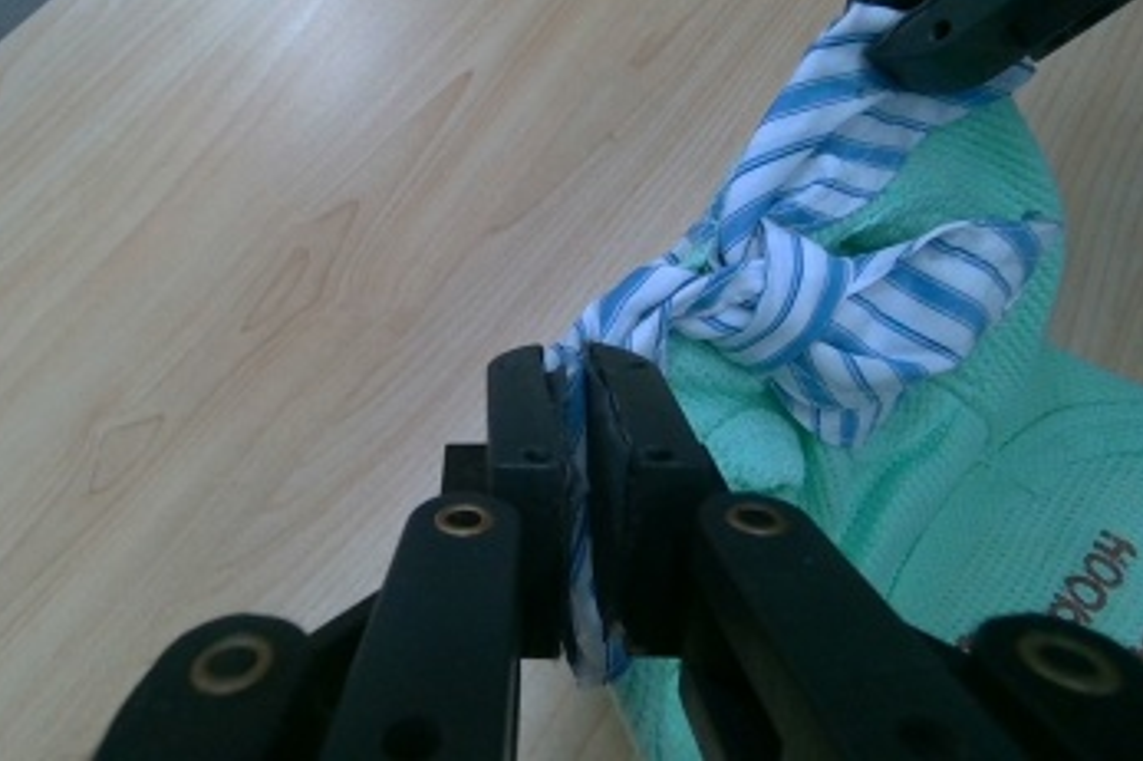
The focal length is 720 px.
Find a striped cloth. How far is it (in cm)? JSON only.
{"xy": [848, 324], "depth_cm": 10.3}
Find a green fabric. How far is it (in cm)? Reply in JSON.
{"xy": [1016, 479], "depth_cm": 19.3}
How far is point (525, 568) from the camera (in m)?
0.077
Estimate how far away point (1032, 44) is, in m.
0.111
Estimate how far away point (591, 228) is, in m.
0.243
